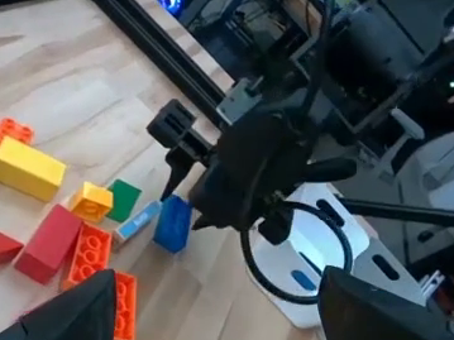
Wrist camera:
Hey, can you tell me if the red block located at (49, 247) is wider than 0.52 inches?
yes

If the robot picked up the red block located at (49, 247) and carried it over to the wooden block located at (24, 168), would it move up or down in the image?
up

